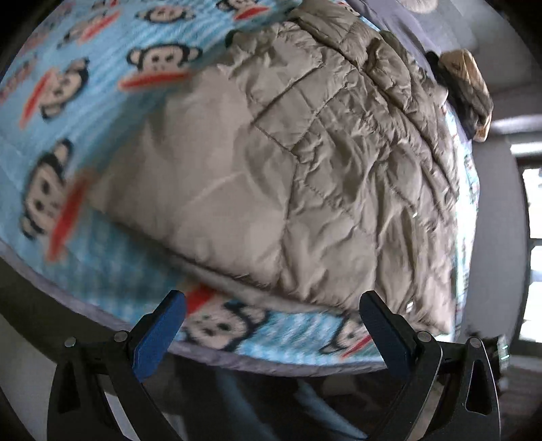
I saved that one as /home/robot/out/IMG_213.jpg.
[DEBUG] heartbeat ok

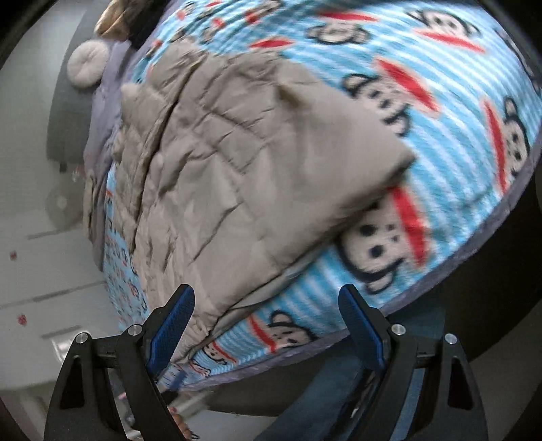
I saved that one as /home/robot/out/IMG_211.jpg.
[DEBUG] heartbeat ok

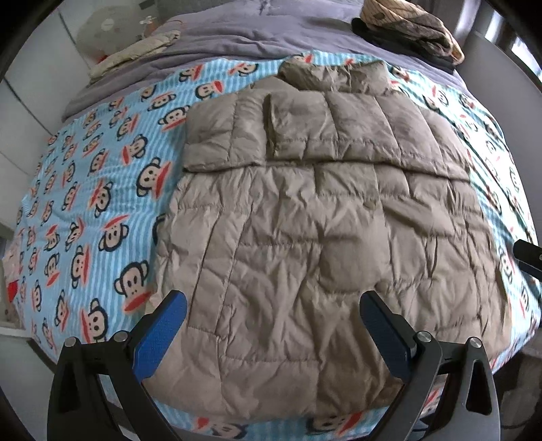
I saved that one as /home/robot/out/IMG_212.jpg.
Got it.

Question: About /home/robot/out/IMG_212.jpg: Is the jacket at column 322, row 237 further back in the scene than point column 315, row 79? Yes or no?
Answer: no

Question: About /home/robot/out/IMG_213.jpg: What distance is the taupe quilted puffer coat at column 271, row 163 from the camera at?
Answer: around 0.134 m

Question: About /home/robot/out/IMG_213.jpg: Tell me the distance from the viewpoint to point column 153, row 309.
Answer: around 0.115 m

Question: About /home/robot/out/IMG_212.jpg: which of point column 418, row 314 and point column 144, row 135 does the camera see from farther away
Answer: point column 144, row 135

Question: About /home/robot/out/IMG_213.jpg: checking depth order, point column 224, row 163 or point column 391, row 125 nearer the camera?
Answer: point column 224, row 163

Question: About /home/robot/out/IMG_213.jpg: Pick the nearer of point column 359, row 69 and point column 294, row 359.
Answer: point column 294, row 359

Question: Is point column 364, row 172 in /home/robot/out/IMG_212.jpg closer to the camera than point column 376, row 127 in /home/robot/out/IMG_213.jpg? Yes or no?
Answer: no

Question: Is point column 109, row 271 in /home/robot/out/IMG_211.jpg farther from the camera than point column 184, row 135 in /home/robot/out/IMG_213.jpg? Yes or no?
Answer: yes

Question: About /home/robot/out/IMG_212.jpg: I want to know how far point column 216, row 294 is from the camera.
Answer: around 0.223 m

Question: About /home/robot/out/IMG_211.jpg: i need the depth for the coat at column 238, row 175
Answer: around 0.191 m

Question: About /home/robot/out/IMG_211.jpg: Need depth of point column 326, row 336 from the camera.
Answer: around 0.167 m

